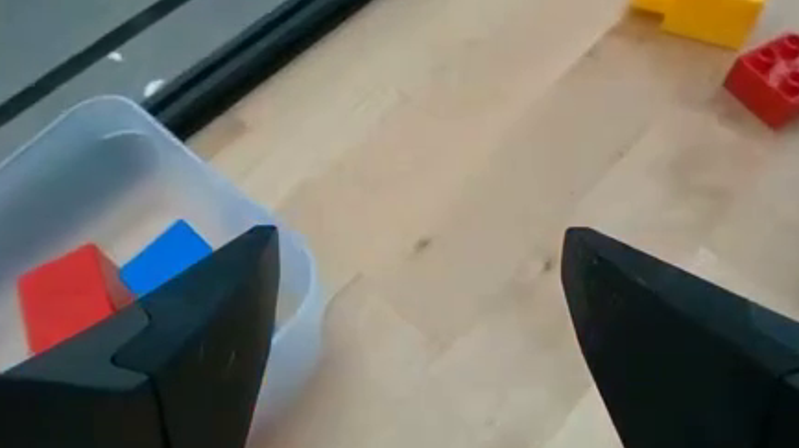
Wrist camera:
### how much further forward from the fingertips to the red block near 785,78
16 cm.

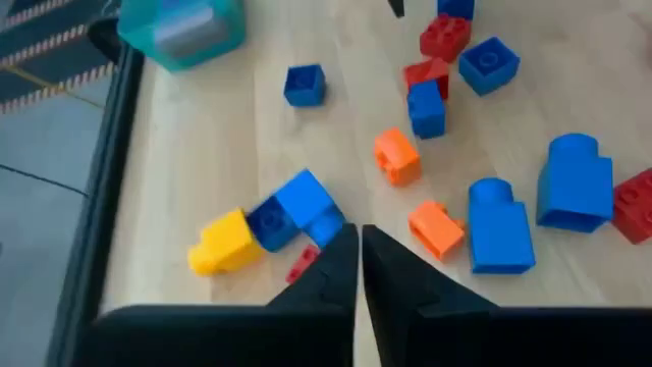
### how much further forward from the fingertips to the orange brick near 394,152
13 cm.

